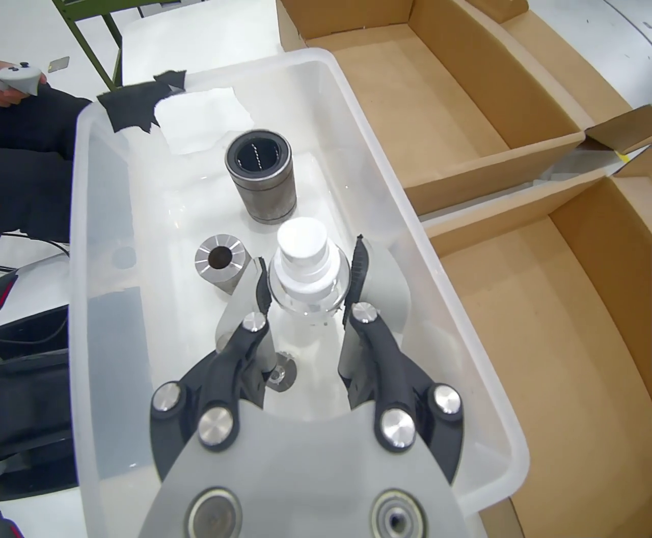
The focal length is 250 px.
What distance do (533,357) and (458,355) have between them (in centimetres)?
14.0

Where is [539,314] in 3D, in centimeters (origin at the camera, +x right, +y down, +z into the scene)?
(20.3, 5.0, 21.0)

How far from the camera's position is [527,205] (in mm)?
180

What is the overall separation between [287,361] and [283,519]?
123 mm

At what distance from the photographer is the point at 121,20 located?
54.41 inches

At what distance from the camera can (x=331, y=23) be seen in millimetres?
321

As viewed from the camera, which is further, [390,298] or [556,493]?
[556,493]

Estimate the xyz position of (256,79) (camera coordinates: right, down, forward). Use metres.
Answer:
(-0.048, -0.142, 0.187)

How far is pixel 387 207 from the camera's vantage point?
0.505ft

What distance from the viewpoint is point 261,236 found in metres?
0.239

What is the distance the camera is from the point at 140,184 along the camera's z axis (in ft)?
0.781

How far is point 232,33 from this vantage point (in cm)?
35.1

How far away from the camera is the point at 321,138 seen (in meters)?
0.242

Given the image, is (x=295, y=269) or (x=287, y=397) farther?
(x=287, y=397)

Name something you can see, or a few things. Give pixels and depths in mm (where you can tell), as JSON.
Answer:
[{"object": "white sheet", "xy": [202, 118], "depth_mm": 202}, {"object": "small toothed disc", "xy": [279, 375]}, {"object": "dark cylindrical bearing", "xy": [261, 176], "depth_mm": 178}, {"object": "black scrap", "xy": [133, 104], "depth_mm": 175}]

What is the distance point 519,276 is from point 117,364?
1.061 ft

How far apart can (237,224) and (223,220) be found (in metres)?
0.015
